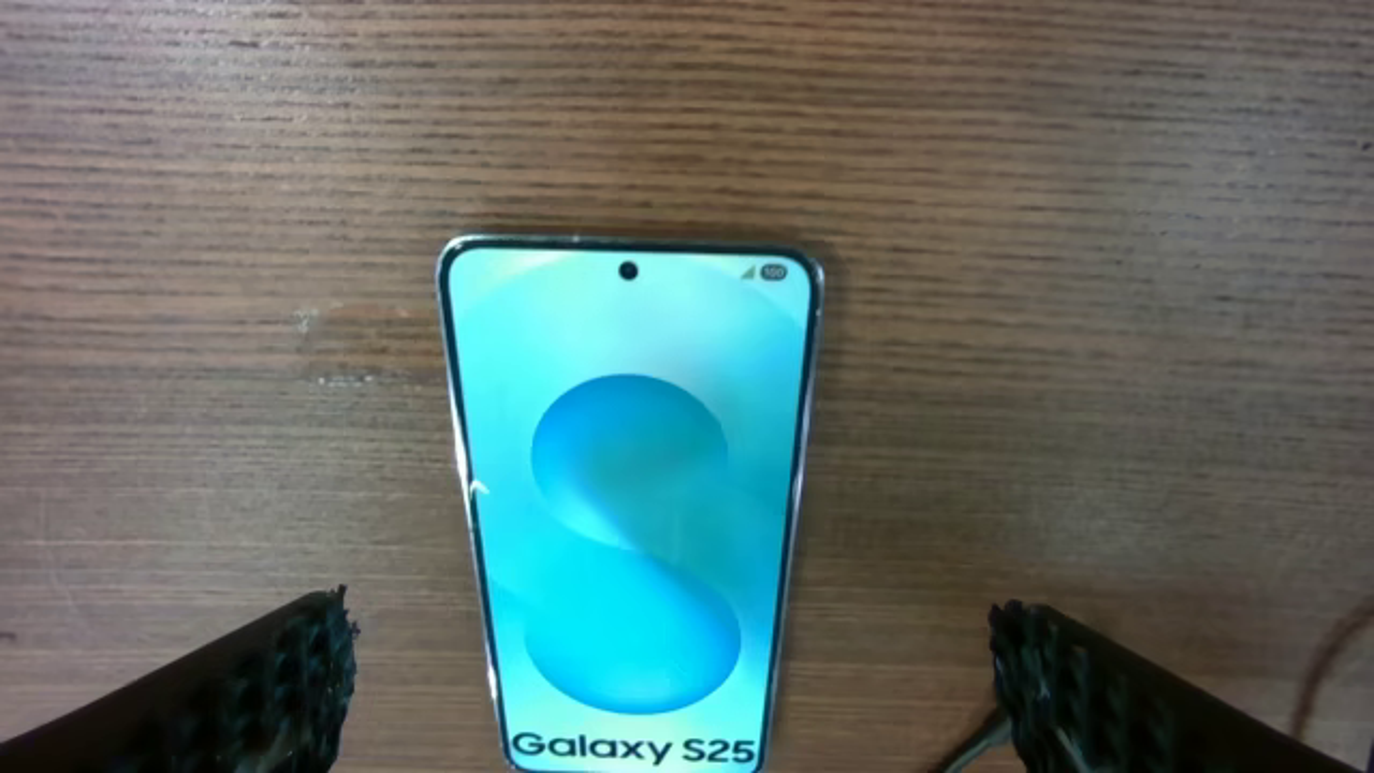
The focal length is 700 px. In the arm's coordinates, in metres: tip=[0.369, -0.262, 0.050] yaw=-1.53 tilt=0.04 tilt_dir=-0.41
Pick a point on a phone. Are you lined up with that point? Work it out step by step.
Phone: at (632, 344)
Going straight down, the gripper lands at: (679, 451)
Offset right in the picture ~ -0.009 m
Offset up in the picture ~ 0.023 m
Picture right, in the arm's axes = (cos(yaw), sin(yaw)) = (cos(-1.53), sin(-1.53)) = (0.041, -0.999)
Picture up, in the arm's axes = (-sin(yaw), cos(yaw)) = (0.999, 0.041)
Move = offset right * picture right + offset up * picture up = -0.009 * (0.041, -0.999) + 0.023 * (0.999, 0.041) = (0.023, 0.010) m
Goal = tip + move = (0.369, -0.262) + (0.023, 0.010) = (0.392, -0.252) m
Distance to move = sqrt(0.023**2 + 0.010**2) = 0.025 m
Lined up (within 0.02 m)? 0.025 >= 0.02, so no
